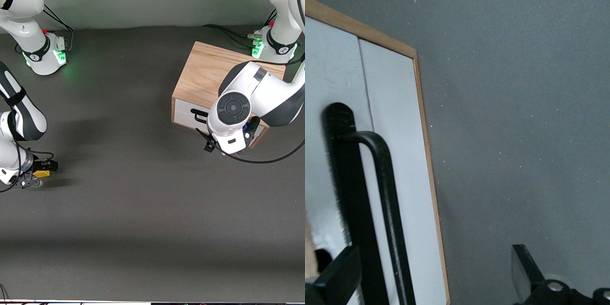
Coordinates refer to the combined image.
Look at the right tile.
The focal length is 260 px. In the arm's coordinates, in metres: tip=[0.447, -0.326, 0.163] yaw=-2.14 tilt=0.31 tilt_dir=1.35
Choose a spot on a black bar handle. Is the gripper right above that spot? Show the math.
Black bar handle: pixel (387, 215)
Spot straight below the gripper: (484, 187)
Offset right in the image ≈ -0.039 m
Offset up in the image ≈ 0.025 m, after correcting for the viewing angle (in raw pixels, the point is below the landing spot)
Image right, in the arm's axes = (cos(yaw), sin(yaw)) = (cos(-2.14), sin(-2.14)) = (-0.539, -0.842)
Image up, in the arm's axes = (-sin(yaw), cos(yaw)) = (0.842, -0.539)
Move = offset right · image right + offset up · image up = -0.039 · (-0.539, -0.842) + 0.025 · (0.842, -0.539) = (0.042, 0.019) m
New position = tip + move = (0.447, -0.326) + (0.042, 0.019) = (0.489, -0.307) m
Distance to move = √(0.042² + 0.019²) = 0.046 m
Lined up (within 0.02 m)? 0.046 ≥ 0.02, so no
